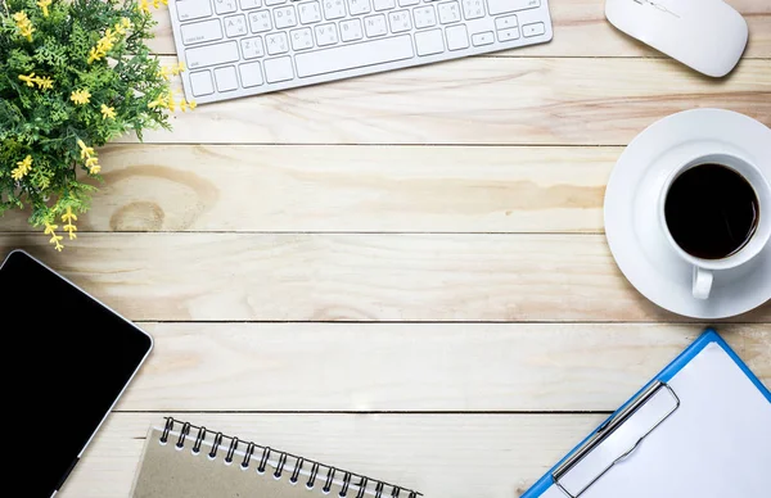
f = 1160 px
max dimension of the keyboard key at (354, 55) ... 9 centimetres
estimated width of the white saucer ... 15 centimetres
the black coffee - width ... 7 centimetres
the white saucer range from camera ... 84 centimetres
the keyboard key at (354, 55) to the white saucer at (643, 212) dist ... 24 centimetres
